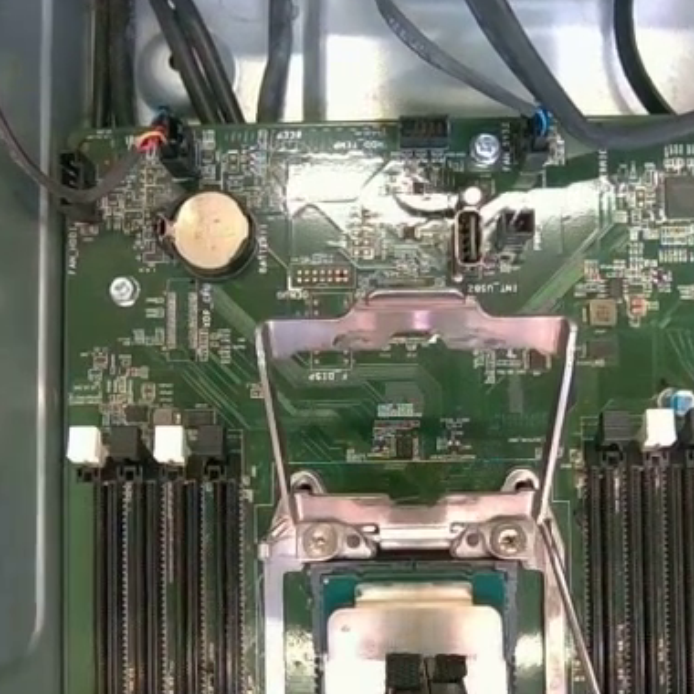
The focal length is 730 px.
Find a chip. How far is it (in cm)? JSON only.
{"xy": [687, 192], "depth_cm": 18.6}
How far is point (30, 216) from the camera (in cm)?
17.8
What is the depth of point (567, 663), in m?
0.180
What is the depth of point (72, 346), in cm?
18.8
